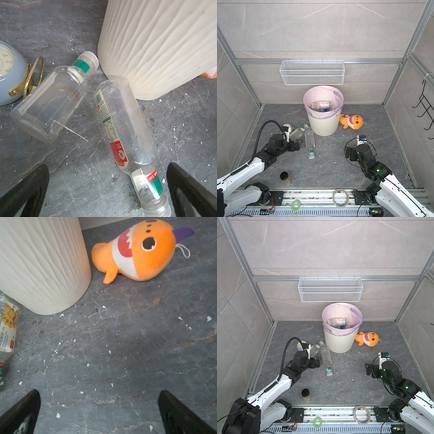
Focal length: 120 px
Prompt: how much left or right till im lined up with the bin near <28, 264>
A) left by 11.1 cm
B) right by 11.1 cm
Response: A) left by 11.1 cm

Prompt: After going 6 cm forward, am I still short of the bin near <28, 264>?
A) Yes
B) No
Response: A) Yes

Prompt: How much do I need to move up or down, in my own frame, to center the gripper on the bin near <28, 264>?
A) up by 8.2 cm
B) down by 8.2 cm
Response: A) up by 8.2 cm

